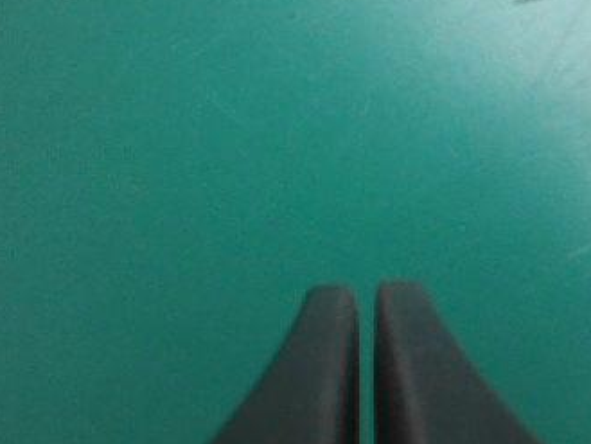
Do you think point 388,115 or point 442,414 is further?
point 388,115

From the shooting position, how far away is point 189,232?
0.246m

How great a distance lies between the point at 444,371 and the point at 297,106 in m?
0.149

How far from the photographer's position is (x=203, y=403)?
0.819 feet

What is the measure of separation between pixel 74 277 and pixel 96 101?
0.162ft

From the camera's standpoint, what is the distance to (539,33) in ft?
0.705

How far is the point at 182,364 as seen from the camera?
250 millimetres

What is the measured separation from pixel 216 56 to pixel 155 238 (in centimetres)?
5.2

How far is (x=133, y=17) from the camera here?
0.799ft

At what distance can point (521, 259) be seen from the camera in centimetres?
22.2

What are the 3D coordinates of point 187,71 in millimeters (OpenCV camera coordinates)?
(-29, -41, 241)

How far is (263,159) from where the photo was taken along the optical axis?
238 mm

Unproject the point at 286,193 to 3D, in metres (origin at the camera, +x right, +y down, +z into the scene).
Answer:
(-0.002, -0.008, 0.237)

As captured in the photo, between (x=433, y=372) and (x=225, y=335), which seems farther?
(x=225, y=335)

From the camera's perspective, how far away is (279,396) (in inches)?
3.55

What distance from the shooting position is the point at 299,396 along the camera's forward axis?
9.0 centimetres

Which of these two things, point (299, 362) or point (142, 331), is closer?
point (299, 362)

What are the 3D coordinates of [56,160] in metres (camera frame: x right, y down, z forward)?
(-0.067, -0.017, 0.254)

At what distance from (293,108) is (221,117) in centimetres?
2.0

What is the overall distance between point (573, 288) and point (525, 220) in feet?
0.066

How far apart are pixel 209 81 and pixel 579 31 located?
98 millimetres
